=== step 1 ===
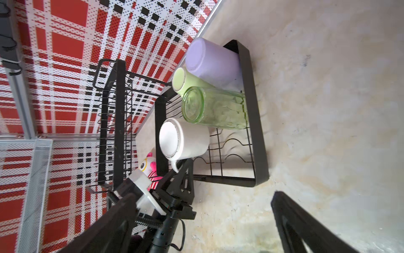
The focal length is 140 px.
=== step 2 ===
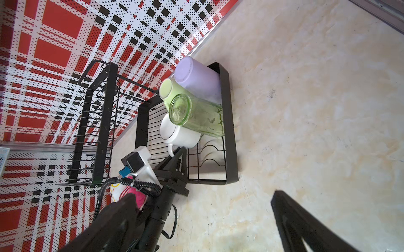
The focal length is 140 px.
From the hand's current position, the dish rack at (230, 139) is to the right.
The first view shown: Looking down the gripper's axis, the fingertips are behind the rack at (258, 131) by 19.0 cm.
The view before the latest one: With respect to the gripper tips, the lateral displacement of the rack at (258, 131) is 10.9 cm right.
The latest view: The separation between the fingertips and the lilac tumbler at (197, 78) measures 25.9 cm.
